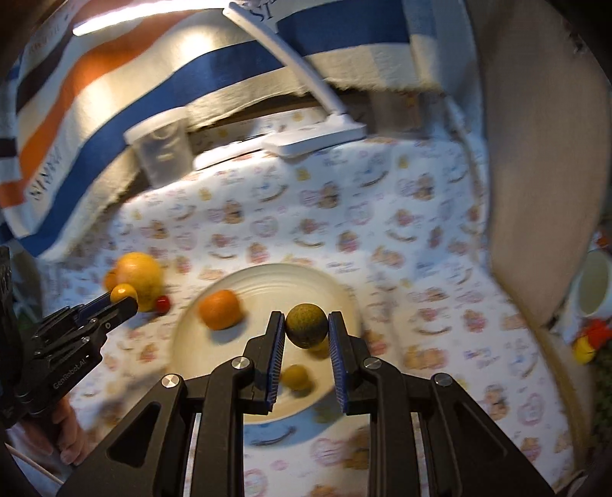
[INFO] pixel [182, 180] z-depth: 28.8 centimeters
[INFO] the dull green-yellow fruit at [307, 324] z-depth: 11.2 centimeters
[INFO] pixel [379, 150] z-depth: 26.4 centimeters
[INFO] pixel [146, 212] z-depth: 29.6 centimeters
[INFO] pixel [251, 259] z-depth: 34.4 centimeters
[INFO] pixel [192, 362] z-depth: 20.9 centimeters
